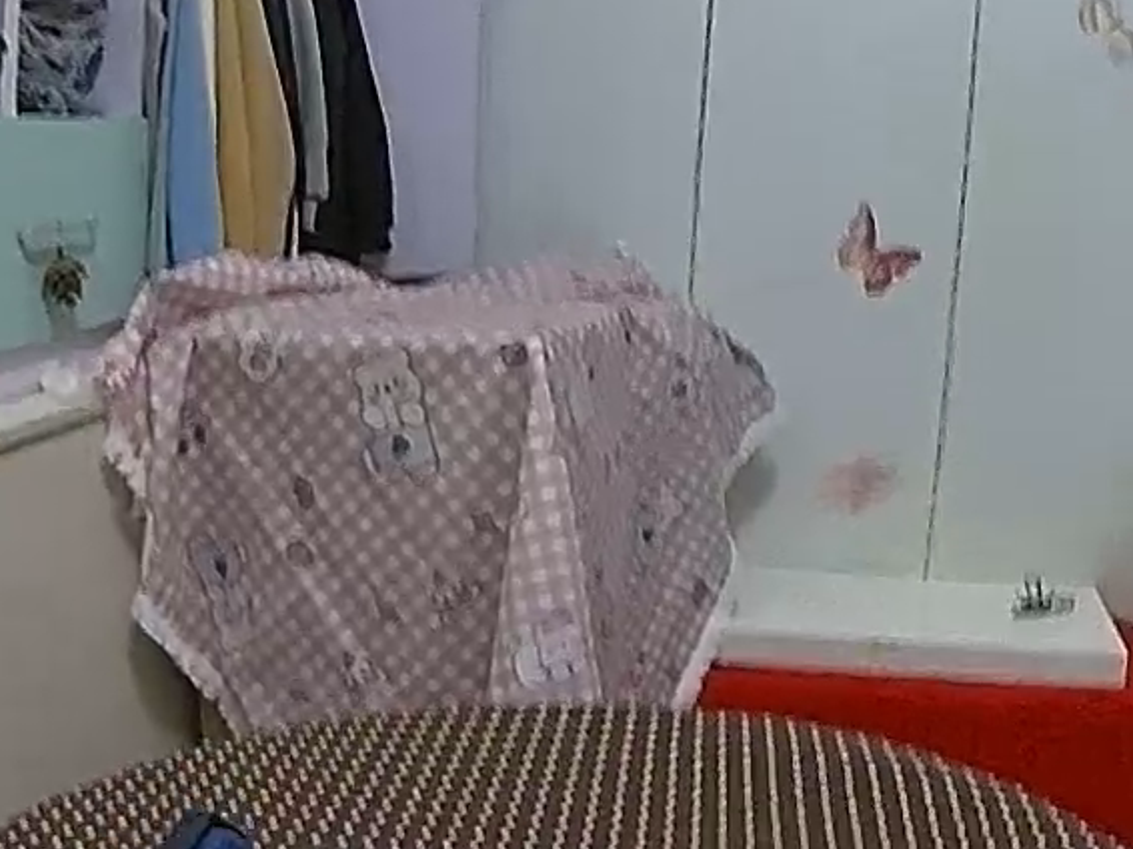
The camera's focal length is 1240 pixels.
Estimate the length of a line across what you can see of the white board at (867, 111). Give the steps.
Physical size ≈ 38.3 cm
Opposite edges: (705, 99), (968, 120)
Apparent size = √((968 - 705)² + (120 - 99)²) = 264 px
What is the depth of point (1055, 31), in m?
1.668
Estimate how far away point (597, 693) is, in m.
1.160
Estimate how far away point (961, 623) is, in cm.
166.5
